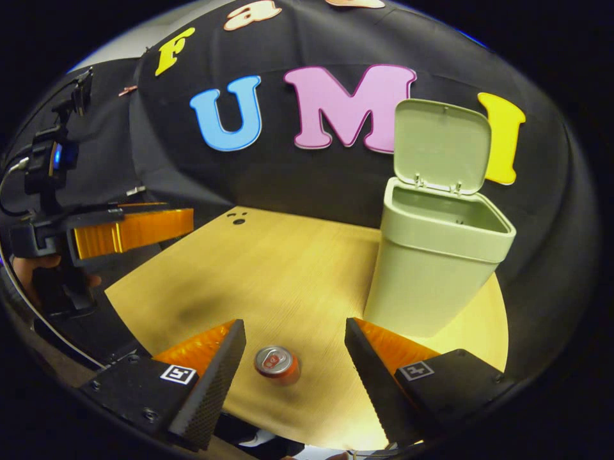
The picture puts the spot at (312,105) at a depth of 0.464 metres.
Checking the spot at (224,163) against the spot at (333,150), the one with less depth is the spot at (333,150).
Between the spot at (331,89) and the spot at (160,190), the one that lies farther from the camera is the spot at (160,190).
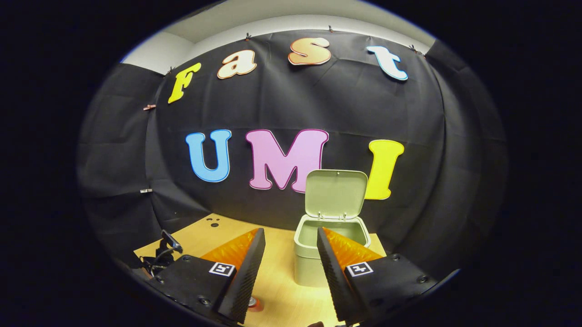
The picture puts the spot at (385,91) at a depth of 0.434 metres.
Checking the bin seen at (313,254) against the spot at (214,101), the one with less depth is the bin seen at (313,254).
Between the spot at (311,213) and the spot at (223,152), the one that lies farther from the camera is the spot at (223,152).
